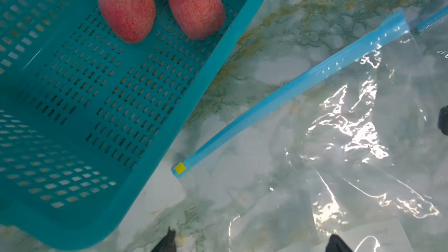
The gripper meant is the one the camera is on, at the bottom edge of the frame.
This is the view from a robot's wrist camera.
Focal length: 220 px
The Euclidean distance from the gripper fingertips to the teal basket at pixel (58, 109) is 30.5 cm.
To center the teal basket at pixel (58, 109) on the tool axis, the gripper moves 23.8 cm to the left and 2.1 cm down.
